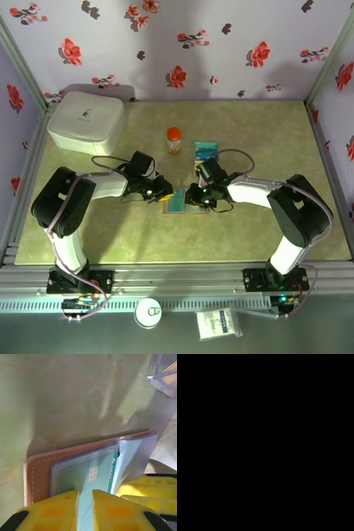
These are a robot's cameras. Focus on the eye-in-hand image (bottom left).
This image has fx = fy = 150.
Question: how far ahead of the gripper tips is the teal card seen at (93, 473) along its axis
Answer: 0.7cm along the approach axis.

